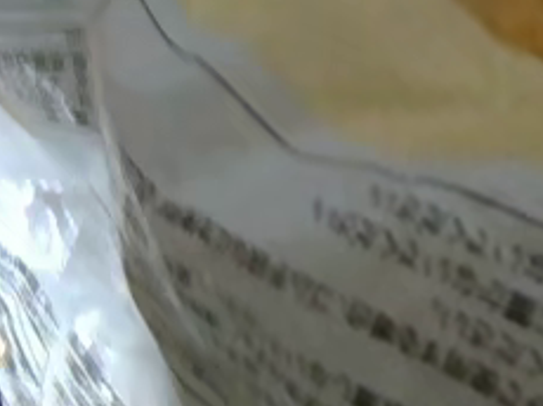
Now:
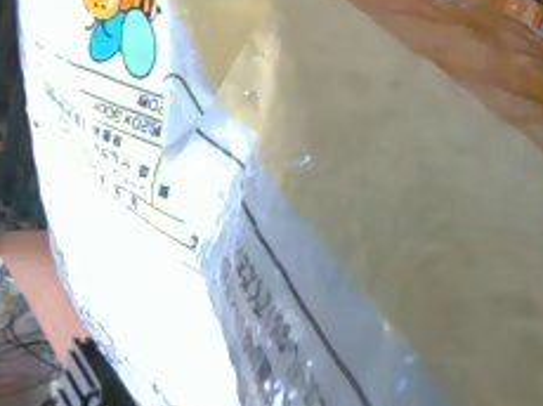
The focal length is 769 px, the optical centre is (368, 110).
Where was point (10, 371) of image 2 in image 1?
out of view
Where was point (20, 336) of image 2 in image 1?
out of view
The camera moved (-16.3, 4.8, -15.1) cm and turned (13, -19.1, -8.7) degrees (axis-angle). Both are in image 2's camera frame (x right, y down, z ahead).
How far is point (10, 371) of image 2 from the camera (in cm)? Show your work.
Match in image 1: out of view, so can't triangulate
Estimated depth ≈ 257.8 cm
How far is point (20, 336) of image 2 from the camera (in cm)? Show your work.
Match in image 1: out of view, so can't triangulate
Estimated depth ≈ 258.0 cm
